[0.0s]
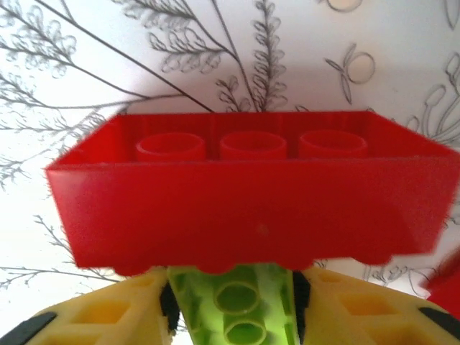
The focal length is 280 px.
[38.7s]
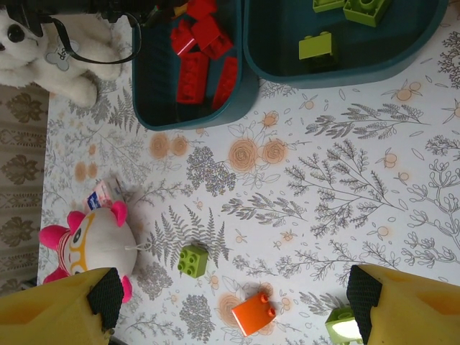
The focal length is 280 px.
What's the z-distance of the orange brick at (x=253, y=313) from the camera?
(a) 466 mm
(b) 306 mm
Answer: (b) 306 mm
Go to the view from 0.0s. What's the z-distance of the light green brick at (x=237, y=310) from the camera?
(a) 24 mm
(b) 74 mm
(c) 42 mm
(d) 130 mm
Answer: (b) 74 mm
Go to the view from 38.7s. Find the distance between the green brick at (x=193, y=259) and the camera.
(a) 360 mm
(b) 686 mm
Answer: (a) 360 mm
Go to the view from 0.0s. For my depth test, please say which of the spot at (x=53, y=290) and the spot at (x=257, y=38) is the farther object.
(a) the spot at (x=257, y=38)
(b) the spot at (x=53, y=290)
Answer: (b) the spot at (x=53, y=290)
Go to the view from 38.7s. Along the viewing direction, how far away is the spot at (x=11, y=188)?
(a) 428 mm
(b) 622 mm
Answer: (b) 622 mm
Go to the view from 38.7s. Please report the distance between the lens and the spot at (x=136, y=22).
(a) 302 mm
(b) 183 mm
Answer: (a) 302 mm
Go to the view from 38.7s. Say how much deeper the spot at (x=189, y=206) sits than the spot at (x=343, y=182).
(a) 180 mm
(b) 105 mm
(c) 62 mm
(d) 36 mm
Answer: (b) 105 mm
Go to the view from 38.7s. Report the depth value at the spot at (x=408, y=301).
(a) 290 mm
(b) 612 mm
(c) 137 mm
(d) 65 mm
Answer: (d) 65 mm
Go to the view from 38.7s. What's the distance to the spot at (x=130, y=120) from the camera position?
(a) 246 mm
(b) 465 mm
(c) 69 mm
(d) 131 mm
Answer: (b) 465 mm
